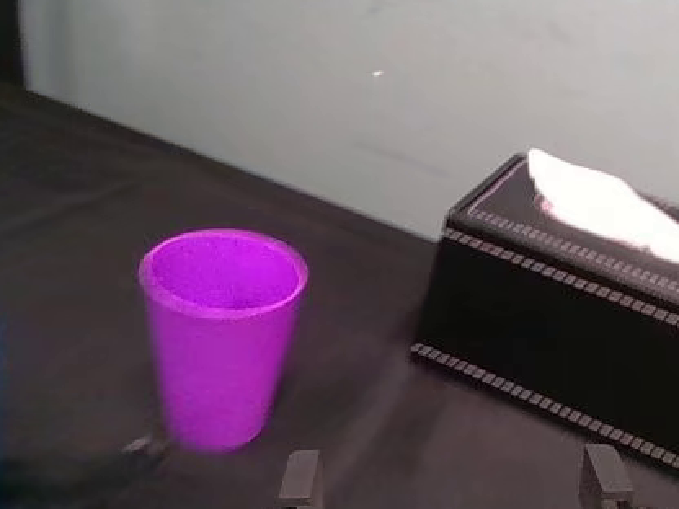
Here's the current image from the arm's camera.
how far the purple cup @ <224, 331> from pixel <415, 222>
Report lengths in inches. Digits only. 22.5
How far off is pixel <539, 384> from whoever took this picture? Report lengths in inches. Digits only. 12.7
For the log: distance between pixel <439, 490> and pixel <268, 436>? Report lengths in inches. Digits only. 3.2
From the viewpoint of this shot, is pixel <415, 222> under 48 inches away? Yes
Which one's further back, the purple cup @ <224, 331> or pixel <439, 490>? pixel <439, 490>
Give the 3D distance separating pixel <539, 384> and pixel <327, 230>. Report lengths in inches. Digits only. 8.4
Let me know the depth of pixel <181, 315>. Report lengths in inches. Digits only. 9.6
